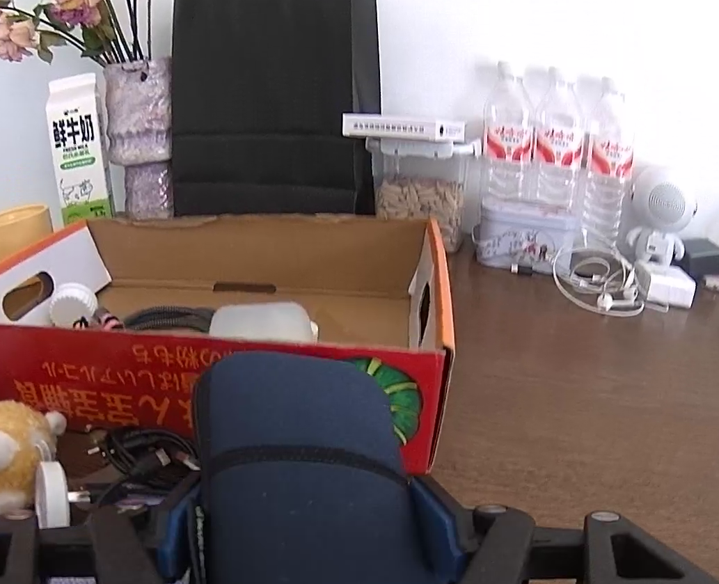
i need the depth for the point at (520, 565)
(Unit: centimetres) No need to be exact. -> ~7 cm
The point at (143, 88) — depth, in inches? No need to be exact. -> ~24 in
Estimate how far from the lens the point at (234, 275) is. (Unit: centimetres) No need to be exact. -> ~45 cm
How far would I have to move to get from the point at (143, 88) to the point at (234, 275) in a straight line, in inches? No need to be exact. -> ~14 in
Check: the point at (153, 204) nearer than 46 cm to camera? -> no
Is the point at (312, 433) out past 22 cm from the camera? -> no
